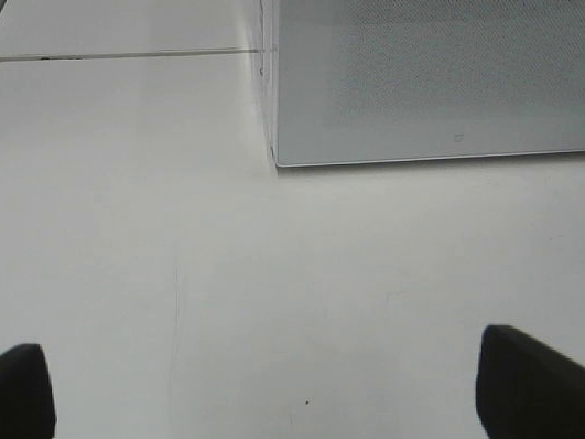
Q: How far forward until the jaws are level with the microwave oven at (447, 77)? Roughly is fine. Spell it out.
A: Thirty-eight centimetres.
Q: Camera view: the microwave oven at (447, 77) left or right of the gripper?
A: Right.
